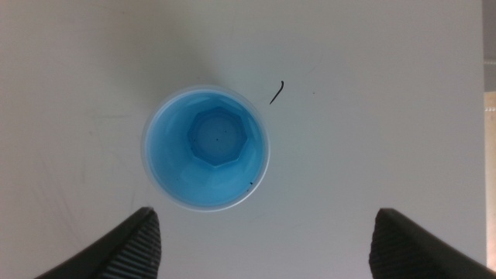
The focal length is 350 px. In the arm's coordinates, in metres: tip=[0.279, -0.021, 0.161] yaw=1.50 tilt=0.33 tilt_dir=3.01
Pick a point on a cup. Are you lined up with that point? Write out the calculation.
Cup: pixel (206, 147)
Where the gripper would land: (251, 177)
Gap right in the picture ≈ -0.035 m
Gap up in the picture ≈ 0.024 m
Picture right, in the arm's axes = (cos(yaw), sin(yaw)) = (cos(1.50), sin(1.50)) = (0.071, 0.997)
Picture up, in the arm's axes = (-sin(yaw), cos(yaw)) = (-0.997, 0.071)
Move = gap right · picture right + gap up · picture up = -0.035 · (0.071, 0.997) + 0.024 · (-0.997, 0.071) = (-0.026, -0.033) m
Target = tip + move = (0.279, -0.021) + (-0.026, -0.033) = (0.253, -0.054) m
Length of the move = √((-0.026)² + (-0.033)²) = 0.042 m
Lined up (within 0.02 m)? 0.042 ≥ 0.02, so no
